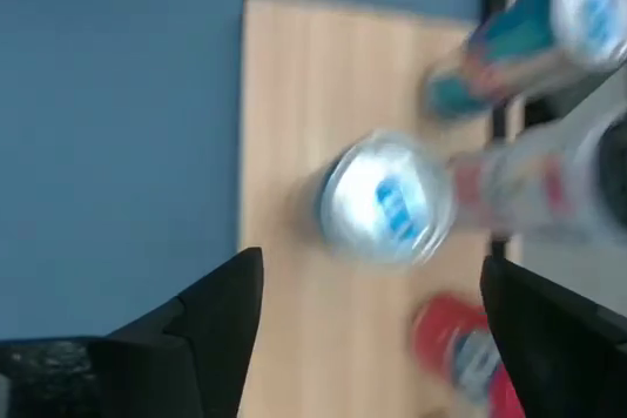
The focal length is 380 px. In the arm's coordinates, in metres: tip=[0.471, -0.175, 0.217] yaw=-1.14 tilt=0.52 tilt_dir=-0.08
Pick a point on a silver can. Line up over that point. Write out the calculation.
Silver can: at (593, 184)
Going straight down, the gripper lands at: (291, 254)
Error right in the picture ≈ 0.096 m
Error up in the picture ≈ 0.032 m
Picture right, in the arm's axes = (cos(yaw), sin(yaw)) = (cos(-1.14), sin(-1.14)) = (0.418, -0.909)
Picture up, in the arm's axes = (-sin(yaw), cos(yaw)) = (0.909, 0.418)
Move = error right * picture right + error up * picture up = 0.096 * (0.418, -0.909) + 0.032 * (0.909, 0.418) = (0.069, -0.074) m
Goal = tip + move = (0.471, -0.175) + (0.069, -0.074) = (0.540, -0.249) m
Length of the move = sqrt(0.069^2 + (-0.074)^2) = 0.101 m
Lined up to begin with (within 0.02 m)? 0.101 >= 0.02, so no
